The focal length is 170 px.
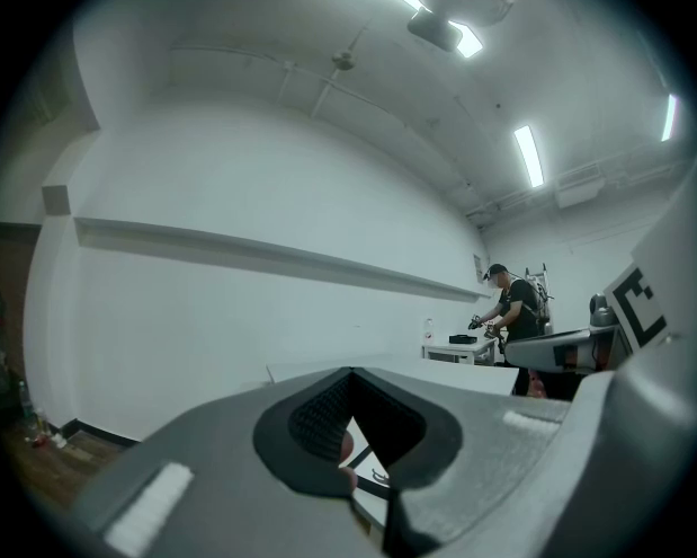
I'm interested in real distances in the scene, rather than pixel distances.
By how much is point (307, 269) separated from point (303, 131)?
1.335m

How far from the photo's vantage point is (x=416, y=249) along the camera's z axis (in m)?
1.716

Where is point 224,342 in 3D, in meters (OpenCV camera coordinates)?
(-0.741, 0.375, 0.847)

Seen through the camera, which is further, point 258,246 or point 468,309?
point 468,309

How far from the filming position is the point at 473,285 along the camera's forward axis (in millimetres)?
2389

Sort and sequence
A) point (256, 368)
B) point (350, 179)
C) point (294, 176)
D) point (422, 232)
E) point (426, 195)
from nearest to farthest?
point (256, 368)
point (294, 176)
point (350, 179)
point (422, 232)
point (426, 195)

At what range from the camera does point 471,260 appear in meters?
2.511

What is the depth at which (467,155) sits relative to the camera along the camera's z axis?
1809 mm

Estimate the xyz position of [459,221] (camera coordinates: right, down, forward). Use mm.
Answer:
(1968, -1026, 2614)

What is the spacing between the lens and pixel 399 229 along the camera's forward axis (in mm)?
1636

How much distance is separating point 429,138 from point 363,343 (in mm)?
2545

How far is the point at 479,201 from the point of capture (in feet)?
7.984

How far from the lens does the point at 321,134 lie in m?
1.385

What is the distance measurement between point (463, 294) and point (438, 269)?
3.377 ft

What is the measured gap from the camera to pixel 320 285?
1.246 metres

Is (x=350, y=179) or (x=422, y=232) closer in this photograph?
(x=350, y=179)

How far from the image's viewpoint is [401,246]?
160.2 centimetres

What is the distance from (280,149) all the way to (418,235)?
158.4cm

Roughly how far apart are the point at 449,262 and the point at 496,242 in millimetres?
1987

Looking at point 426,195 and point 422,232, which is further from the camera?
point 426,195

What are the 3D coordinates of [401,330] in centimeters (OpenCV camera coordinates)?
(51.6, 50.6, 157.3)

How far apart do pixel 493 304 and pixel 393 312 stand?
2.981m

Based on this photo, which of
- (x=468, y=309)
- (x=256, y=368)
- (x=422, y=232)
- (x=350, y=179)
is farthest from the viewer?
(x=468, y=309)
